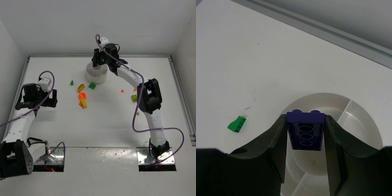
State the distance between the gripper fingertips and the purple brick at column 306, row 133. 1.2 centimetres.
